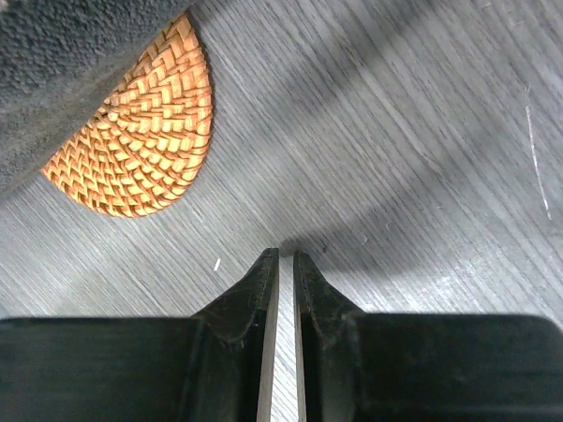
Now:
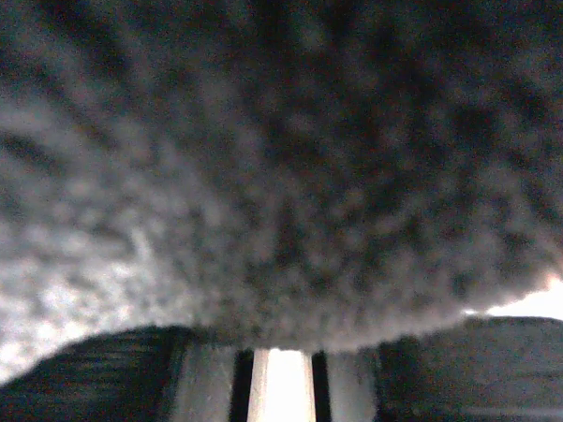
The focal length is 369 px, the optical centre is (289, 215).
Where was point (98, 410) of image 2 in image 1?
on the gripper
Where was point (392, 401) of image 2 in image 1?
on the gripper
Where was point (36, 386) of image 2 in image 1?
on the gripper
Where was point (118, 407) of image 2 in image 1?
on the gripper
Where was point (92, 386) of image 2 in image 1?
on the gripper
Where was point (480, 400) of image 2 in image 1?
on the gripper
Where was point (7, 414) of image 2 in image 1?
on the gripper
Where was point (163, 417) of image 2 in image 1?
on the gripper
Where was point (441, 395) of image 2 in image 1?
on the gripper
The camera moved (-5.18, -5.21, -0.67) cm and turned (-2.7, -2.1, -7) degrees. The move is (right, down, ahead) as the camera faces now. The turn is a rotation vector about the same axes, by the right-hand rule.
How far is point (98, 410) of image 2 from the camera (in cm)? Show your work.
In image 1: it moves with the camera, so can't triangulate
Depth by eye ≈ 3.0 cm
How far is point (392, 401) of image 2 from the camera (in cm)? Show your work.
In image 1: it moves with the camera, so can't triangulate
Depth by eye ≈ 3.6 cm
